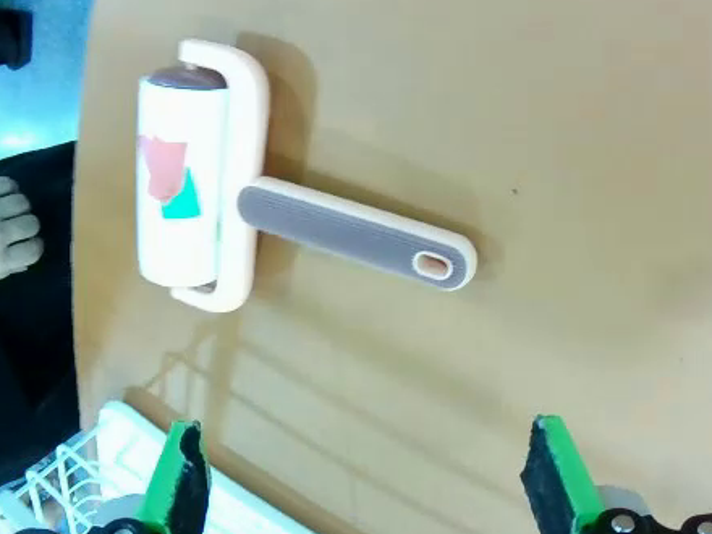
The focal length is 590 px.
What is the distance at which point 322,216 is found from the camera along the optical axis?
24.7 cm

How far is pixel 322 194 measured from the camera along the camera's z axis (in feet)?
0.817

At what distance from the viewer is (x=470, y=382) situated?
292 mm

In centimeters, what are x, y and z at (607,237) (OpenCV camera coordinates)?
(10.3, -1.2, 22.8)

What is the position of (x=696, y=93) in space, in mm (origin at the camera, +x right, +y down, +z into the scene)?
(126, -65, 187)

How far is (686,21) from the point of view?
179 mm

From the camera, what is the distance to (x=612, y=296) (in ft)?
0.776

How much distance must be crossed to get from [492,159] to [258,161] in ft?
0.337

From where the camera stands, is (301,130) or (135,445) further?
(135,445)

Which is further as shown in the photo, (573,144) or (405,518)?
(405,518)

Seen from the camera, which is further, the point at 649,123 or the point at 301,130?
the point at 301,130

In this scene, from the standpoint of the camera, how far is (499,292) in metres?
0.264

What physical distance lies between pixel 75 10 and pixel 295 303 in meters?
1.256

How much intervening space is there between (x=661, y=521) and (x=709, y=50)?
235mm

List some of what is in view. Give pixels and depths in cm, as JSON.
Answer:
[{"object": "roller", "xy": [277, 217], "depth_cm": 25.7}]

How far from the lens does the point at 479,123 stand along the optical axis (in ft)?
0.780

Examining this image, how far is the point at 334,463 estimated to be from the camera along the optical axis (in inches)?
14.32

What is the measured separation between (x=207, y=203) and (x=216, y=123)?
1.49 inches
